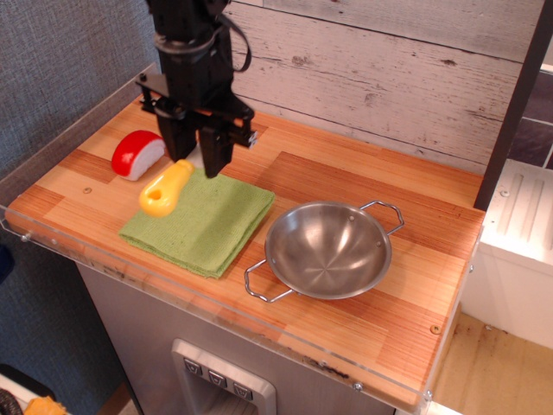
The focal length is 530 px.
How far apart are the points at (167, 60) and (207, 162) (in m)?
0.08
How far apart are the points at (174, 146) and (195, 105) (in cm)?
5.1
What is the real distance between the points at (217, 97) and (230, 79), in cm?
2.4
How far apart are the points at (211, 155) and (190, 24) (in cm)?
9.7
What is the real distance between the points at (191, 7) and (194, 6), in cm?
0.4
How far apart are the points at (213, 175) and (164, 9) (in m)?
0.13
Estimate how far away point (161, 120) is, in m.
0.39
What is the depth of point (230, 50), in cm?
37.6
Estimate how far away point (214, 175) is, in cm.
40.4
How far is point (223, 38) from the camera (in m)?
0.36
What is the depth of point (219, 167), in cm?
39.9
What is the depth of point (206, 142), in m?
0.38
